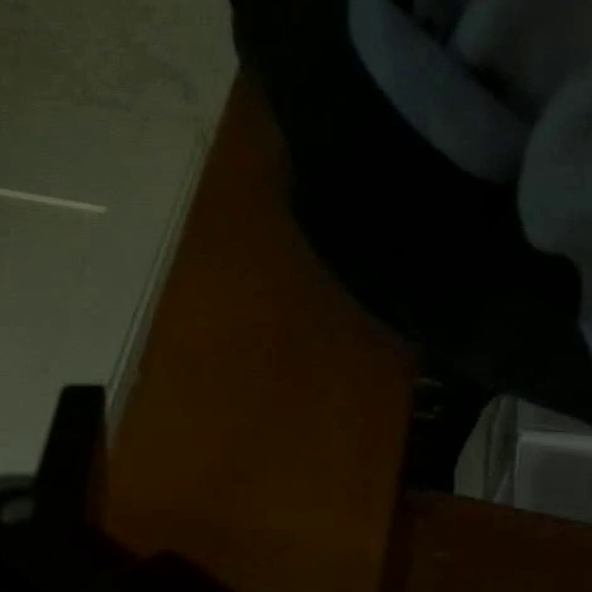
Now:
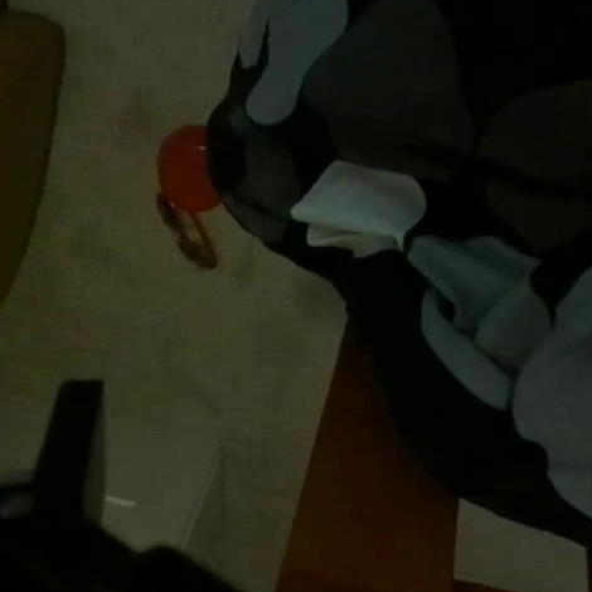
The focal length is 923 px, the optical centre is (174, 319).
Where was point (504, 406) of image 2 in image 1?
[504, 178]
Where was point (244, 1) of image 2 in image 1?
out of view
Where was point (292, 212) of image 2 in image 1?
out of view
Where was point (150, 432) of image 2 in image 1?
[119, 123]
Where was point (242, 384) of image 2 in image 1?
[219, 59]
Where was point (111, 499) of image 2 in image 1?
[77, 206]
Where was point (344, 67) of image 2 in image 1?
out of view
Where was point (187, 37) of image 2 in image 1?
out of view
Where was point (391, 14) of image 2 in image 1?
out of view
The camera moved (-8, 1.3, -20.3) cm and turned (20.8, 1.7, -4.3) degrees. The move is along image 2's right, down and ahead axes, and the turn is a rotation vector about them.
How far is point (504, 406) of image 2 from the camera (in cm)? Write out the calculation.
In image 1: (504, 178)
Lens distortion: small
With the camera's turn undone = (504, 178) rotated by (-20.8, -1.7, 4.3) degrees = (475, 541)
Shift in y = 541 − 406 = 135 px
Pixels from centre = 541 − 319 = 222 px
Depth = (focal length × move down − pixels from centre × move ahead) ÷ shift = (923 × 1.3 − 222 × (-20.3)) ÷ 135 = (1199.9 − (-4506.6)) ÷ 135 = 5706.5 ÷ 135 = 42.3 cm
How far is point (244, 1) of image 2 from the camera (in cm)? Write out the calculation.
In image 1: out of view, so can't triangulate
Depth ≈ 113.6 cm
